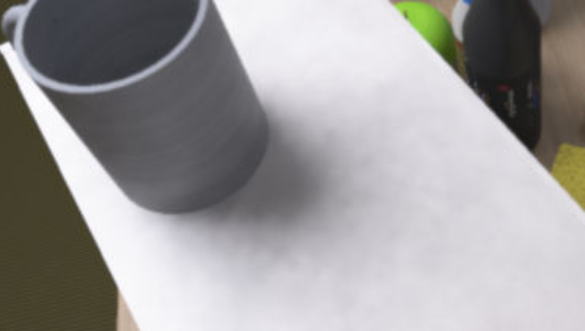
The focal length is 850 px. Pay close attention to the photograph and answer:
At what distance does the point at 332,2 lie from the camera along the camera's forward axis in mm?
486

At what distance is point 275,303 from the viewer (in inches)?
15.49

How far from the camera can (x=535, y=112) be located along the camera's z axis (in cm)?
66.5

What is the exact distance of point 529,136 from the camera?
68.4cm

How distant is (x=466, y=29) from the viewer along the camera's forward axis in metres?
0.60

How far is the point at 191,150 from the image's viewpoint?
15.48 inches
